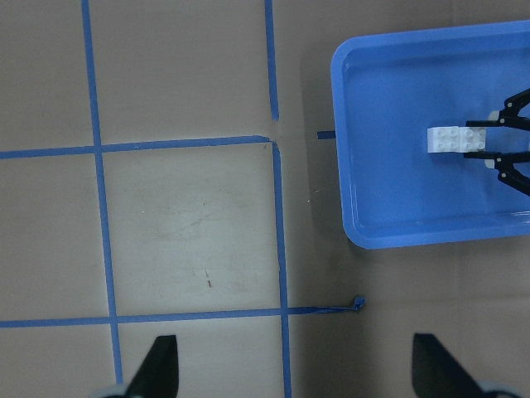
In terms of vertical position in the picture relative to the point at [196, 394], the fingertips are further up.
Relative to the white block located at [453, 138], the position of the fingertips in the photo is lower.
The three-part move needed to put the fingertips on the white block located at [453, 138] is 8.9in to the right, 4.0in up and 13.5in forward.
